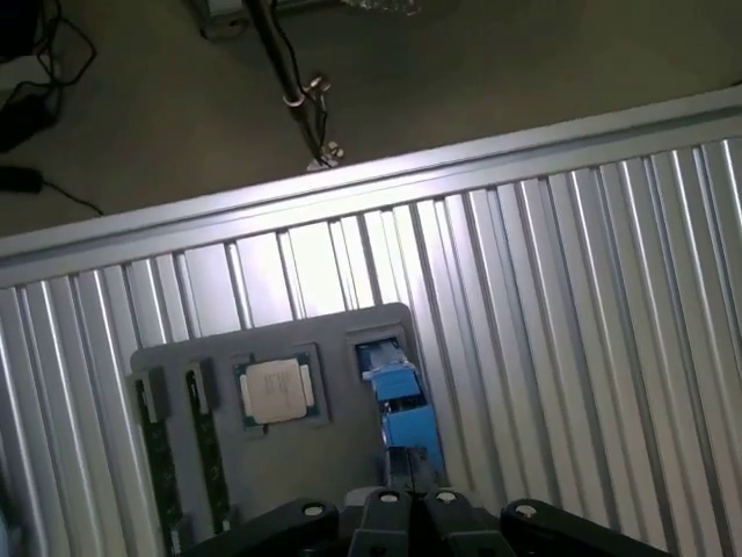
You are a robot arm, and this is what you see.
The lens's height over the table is 13 inches.
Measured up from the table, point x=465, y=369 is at 0 inches.
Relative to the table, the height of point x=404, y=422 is 6 inches.
